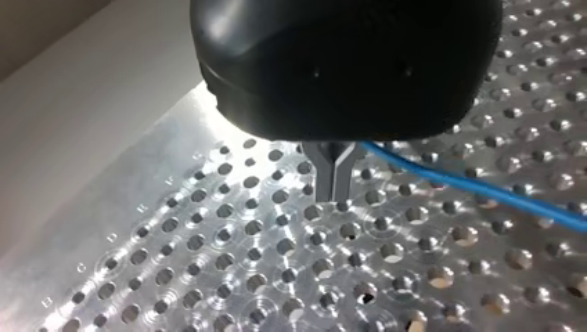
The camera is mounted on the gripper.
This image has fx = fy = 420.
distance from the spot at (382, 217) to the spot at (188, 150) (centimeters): 12.0
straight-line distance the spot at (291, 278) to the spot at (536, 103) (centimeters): 13.9
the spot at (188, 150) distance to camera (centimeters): 24.0
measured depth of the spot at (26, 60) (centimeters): 203.2
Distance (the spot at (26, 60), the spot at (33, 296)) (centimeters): 226.8
